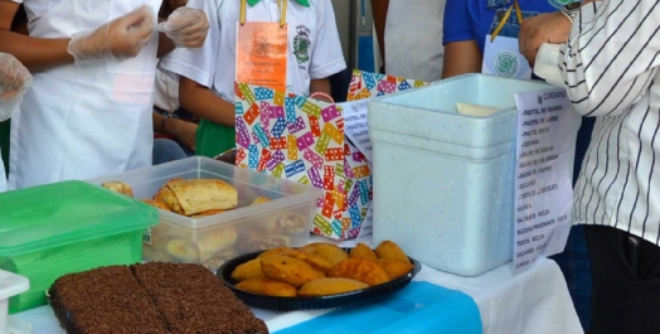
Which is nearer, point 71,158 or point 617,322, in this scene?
point 617,322

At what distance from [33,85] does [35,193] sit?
2.19 feet

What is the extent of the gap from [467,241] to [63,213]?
73 centimetres

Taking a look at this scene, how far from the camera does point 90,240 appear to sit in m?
1.91

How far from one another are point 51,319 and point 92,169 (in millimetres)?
958

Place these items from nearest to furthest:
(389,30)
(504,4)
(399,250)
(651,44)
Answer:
(651,44)
(399,250)
(504,4)
(389,30)

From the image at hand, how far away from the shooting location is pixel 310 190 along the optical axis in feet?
7.31

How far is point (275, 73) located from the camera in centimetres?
278

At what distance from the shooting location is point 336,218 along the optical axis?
232 cm

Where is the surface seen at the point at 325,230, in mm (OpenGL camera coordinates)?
(-11, -127, -2336)

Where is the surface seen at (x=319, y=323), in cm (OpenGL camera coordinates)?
(-2, -25, -190)

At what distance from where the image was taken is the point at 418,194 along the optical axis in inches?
85.6

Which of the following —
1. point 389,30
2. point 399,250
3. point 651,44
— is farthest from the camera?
point 389,30

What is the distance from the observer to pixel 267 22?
2826mm

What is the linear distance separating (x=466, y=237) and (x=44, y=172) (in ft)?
3.72

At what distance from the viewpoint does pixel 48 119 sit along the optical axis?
272cm

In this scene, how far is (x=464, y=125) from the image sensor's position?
203 cm

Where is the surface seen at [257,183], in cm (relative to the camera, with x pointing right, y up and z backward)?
(-15, -3, -230)

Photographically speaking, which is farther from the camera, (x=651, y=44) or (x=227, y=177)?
(x=227, y=177)

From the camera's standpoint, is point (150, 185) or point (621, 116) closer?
point (621, 116)

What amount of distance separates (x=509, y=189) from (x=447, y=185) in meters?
0.12

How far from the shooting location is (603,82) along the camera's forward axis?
1816mm

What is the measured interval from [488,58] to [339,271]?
830mm
